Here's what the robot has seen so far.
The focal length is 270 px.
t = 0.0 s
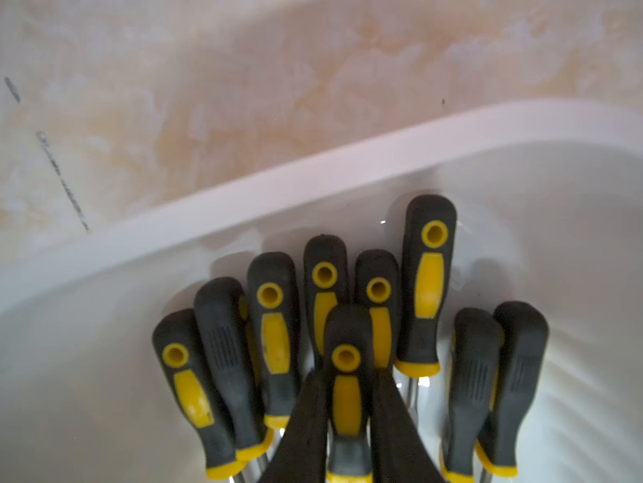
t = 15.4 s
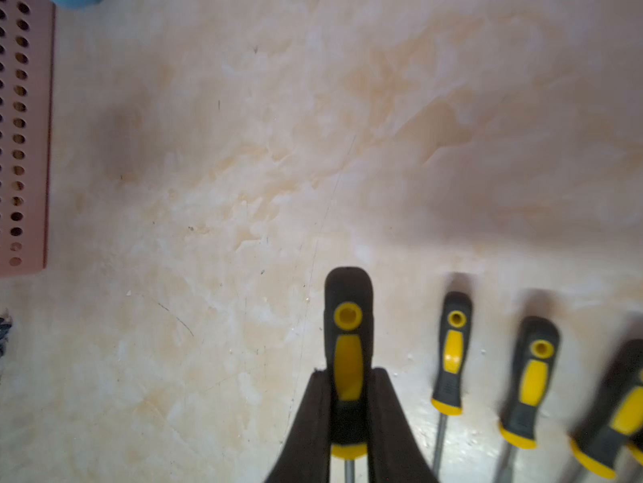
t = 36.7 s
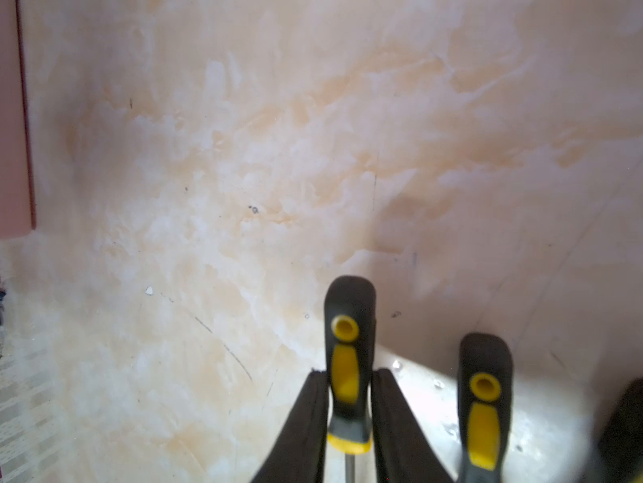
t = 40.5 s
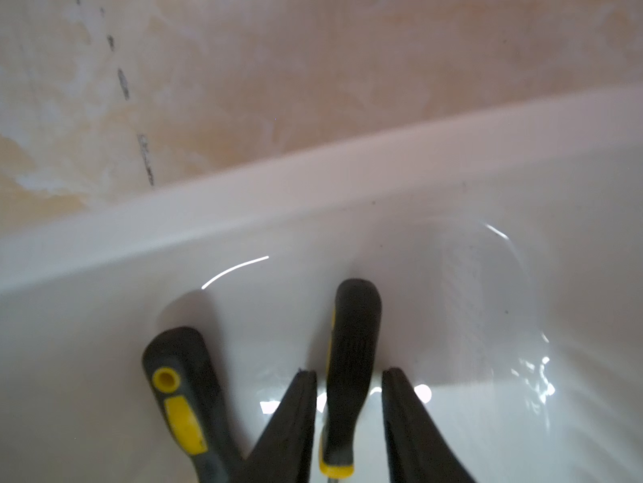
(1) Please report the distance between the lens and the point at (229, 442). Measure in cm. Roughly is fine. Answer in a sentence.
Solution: The distance between the camera and the point at (229, 442) comes out to 10 cm.
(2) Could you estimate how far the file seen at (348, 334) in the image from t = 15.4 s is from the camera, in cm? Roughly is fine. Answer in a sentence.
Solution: The image puts the file seen at (348, 334) in the image from t = 15.4 s at a depth of 8 cm.
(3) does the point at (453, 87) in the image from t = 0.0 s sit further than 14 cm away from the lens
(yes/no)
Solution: No.
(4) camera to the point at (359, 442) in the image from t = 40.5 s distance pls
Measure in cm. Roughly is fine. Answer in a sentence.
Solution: The point at (359, 442) in the image from t = 40.5 s has a depth from the camera of 10 cm.
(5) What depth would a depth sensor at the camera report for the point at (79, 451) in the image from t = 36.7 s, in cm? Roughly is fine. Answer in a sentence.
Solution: Along the camera's viewing axis, the point at (79, 451) in the image from t = 36.7 s is 26 cm out.
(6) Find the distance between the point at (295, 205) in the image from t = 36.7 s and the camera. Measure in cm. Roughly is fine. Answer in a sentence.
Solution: The camera sees the point at (295, 205) in the image from t = 36.7 s at a depth of 12 cm.
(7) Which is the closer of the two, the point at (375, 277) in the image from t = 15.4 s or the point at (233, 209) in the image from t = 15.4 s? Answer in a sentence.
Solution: Weighing the point at (375, 277) in the image from t = 15.4 s against the point at (233, 209) in the image from t = 15.4 s for camera distance, the nearer is the point at (375, 277) in the image from t = 15.4 s.
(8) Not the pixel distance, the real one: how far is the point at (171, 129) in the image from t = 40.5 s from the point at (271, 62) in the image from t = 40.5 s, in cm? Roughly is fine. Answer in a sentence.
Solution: In the real scene, the point at (171, 129) in the image from t = 40.5 s and the point at (271, 62) in the image from t = 40.5 s are separated by 4 cm, point to point.
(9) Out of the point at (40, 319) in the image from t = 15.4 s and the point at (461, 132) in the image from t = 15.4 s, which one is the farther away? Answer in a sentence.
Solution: When the point at (40, 319) in the image from t = 15.4 s and the point at (461, 132) in the image from t = 15.4 s are compared by camera distance, the farther is the point at (40, 319) in the image from t = 15.4 s.
